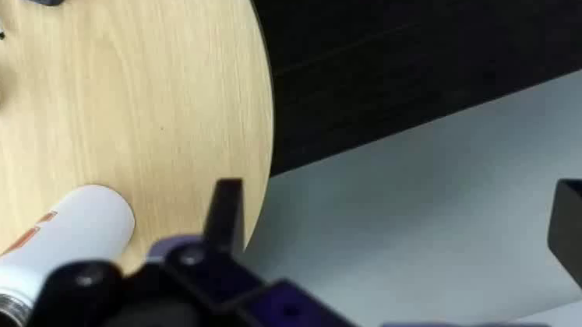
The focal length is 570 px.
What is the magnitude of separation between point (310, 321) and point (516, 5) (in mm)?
1365

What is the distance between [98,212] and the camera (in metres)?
0.62

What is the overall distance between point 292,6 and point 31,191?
820mm

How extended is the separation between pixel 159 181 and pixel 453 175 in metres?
0.56

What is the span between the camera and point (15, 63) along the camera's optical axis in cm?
62.7

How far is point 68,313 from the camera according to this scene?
98mm

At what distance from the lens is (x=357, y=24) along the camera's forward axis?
4.348 ft

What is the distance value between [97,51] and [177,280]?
56.4cm

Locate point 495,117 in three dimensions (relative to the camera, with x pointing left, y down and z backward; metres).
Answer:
(-0.439, -0.098, -1.225)

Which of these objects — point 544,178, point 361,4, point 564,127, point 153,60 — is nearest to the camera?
point 153,60

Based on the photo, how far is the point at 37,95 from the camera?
0.64 m

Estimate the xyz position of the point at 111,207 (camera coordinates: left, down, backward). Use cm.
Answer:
(20.2, 4.9, -64.4)

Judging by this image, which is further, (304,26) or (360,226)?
(304,26)

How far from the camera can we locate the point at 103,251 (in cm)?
59.0

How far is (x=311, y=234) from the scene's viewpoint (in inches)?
39.24

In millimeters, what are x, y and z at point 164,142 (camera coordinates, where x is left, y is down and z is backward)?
(144, -25, -651)

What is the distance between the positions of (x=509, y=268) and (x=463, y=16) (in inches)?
30.44

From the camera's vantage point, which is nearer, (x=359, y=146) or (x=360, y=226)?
(x=360, y=226)

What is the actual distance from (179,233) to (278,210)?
0.51 meters

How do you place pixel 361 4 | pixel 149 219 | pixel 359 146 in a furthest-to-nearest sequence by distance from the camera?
1. pixel 359 146
2. pixel 361 4
3. pixel 149 219

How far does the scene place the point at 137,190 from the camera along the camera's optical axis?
2.202 ft

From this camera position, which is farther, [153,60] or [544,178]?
[544,178]

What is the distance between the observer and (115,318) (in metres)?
0.10
